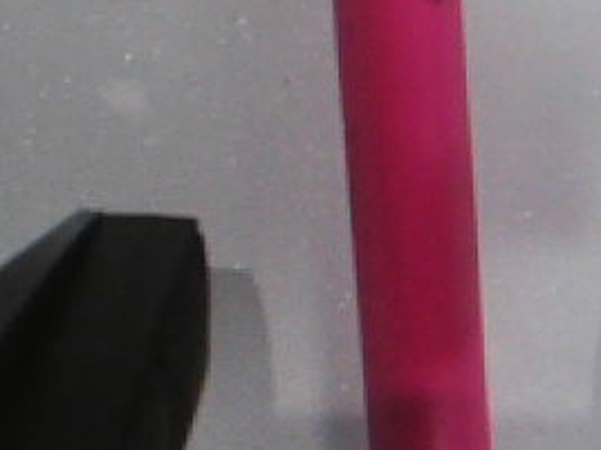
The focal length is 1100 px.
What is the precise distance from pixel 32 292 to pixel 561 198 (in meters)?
0.074

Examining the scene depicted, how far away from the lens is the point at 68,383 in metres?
0.091

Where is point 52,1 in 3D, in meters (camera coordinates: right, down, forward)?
(-0.031, -0.028, 0.140)

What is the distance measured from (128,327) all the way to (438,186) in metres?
0.045

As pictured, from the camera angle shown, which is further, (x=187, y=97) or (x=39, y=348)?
(x=187, y=97)

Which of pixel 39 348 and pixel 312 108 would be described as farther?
pixel 312 108

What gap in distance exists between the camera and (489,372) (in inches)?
5.88

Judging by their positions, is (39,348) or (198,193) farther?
(198,193)

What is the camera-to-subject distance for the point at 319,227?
0.146 meters

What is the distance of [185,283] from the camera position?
109 millimetres

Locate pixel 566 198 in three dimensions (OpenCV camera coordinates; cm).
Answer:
(3.5, -0.3, 14.3)

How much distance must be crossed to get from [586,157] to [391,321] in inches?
1.34

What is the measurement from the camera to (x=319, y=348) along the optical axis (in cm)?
15.0

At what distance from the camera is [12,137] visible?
5.68 inches

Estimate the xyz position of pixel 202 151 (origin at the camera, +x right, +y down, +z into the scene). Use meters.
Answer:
(-0.012, -0.010, 0.144)

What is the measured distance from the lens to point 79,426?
8.7cm

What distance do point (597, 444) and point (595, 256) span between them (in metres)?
0.026

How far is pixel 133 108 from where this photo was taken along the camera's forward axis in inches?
5.62

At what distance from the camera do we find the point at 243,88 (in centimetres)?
14.1

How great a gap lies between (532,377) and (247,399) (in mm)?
38

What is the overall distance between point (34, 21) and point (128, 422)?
0.069 m
